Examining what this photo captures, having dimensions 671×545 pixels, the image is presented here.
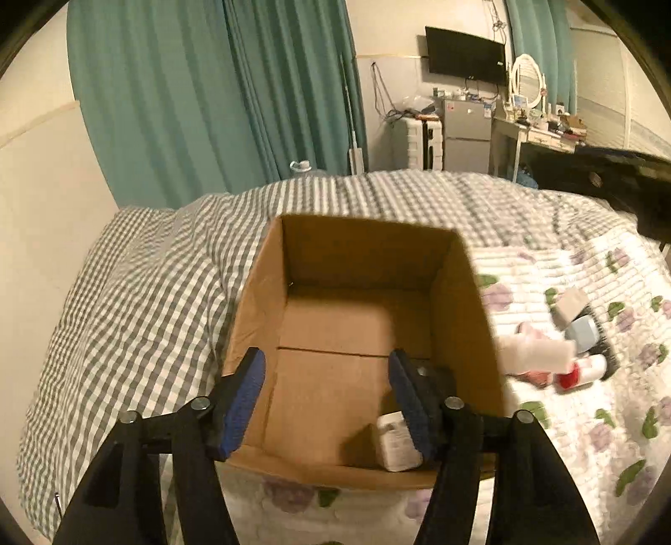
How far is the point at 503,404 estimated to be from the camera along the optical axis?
125 millimetres

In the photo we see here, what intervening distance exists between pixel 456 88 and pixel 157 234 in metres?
2.27

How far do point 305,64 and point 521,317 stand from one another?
85.77 inches

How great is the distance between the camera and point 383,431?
0.17m

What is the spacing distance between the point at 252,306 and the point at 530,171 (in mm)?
2486

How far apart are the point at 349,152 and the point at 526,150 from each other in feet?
5.36

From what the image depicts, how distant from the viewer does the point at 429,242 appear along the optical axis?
250mm

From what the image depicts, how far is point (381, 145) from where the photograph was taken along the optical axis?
78.16 inches

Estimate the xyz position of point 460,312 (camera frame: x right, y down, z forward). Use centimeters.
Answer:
(11.5, 3.5, 21.6)

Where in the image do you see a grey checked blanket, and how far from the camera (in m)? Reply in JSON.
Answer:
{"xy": [125, 314], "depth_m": 0.253}

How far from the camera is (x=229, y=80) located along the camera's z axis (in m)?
1.40

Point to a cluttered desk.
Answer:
(541,134)

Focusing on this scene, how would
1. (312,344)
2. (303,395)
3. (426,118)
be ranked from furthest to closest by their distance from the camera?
(426,118), (312,344), (303,395)

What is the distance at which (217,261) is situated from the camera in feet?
1.21

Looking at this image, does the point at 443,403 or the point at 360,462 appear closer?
the point at 443,403

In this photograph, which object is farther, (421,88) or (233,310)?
(421,88)

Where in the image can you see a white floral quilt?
(587,419)

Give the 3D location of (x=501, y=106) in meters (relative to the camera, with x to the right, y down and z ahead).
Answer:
(1.383, -1.397, 1.484)

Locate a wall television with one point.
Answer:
(463, 56)

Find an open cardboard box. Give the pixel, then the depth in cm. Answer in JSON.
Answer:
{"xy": [260, 301], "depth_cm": 21.2}

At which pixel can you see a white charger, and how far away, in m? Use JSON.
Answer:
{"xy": [392, 441], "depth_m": 0.164}

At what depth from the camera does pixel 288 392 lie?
0.24 metres

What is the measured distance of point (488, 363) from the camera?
157mm
